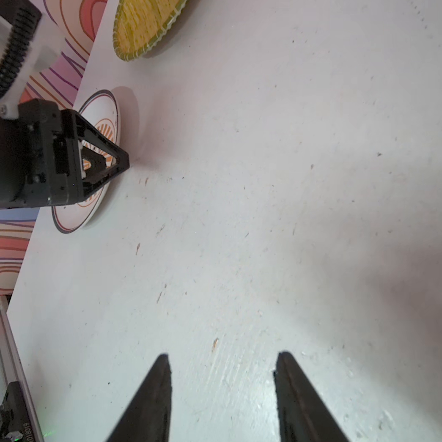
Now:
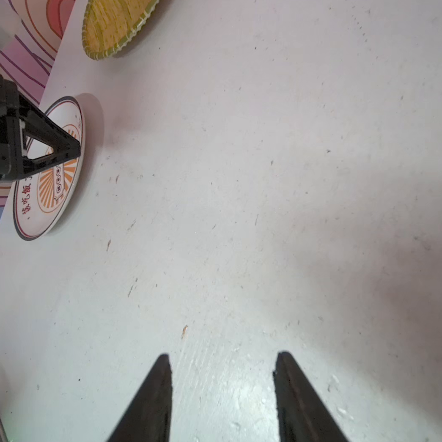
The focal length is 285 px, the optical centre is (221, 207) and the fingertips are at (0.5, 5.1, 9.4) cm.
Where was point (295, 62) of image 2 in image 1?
[339, 55]
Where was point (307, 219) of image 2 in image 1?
[354, 231]
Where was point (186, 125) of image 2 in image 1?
[217, 125]
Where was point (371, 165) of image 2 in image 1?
[434, 171]
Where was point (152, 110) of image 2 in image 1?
[183, 109]
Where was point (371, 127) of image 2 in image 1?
[433, 126]
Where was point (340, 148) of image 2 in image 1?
[393, 150]
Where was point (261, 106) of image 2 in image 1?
[299, 104]
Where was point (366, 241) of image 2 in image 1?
[426, 259]
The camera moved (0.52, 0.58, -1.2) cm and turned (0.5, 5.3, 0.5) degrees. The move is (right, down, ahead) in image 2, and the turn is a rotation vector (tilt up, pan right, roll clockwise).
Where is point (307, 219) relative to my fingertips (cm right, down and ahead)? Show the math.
In image 1: (354, 231)
Lens distortion: small
Corrected for the turn = (354, 231) rotated by (-0.5, -5.3, -0.5) degrees = (323, 232)
Disparity in x = 323 - 307 = 16 px
Pixels from centre = 323 - 221 = 102 px
Depth = (focal length * move right - pixels from centre * move ahead) / disparity = (285 * 0.52 - 102 * (-1.2)) / 16 = (148.2 - (-122.4)) / 16 = 270.6 / 16 = 16.9 cm
Right of the camera = (x - centre x) * depth / focal length = (307 - 221) * 16.9 / 285 = 5.1 cm
Down from the camera = (y - centre y) * depth / focal length = (219 - 207) * 16.9 / 285 = 0.7 cm
From the fingertips = (right, down, depth) - fingertips = (5.1, 0.7, 16.9) - (0.5, 5.1, 9.4) = (4.6, -4.4, 7.5) cm
Between the fingers? no
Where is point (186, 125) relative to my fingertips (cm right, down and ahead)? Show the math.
In image 1: (217, 125)
Lens distortion: small
Corrected for the turn = (217, 125) rotated by (-0.5, -5.3, -0.5) degrees = (190, 127)
Disparity in x = 190 - 186 = 4 px, too small to triangulate
Depth by eye ~ 24.8 cm
Right of the camera ~ -3.1 cm
Down from the camera ~ -6.6 cm
From the fingertips = (right, down, depth) - fingertips = (-3.1, -6.6, 24.8) - (0.5, 5.1, 9.4) = (-3.6, -11.7, 15.4) cm
Between the fingers? no
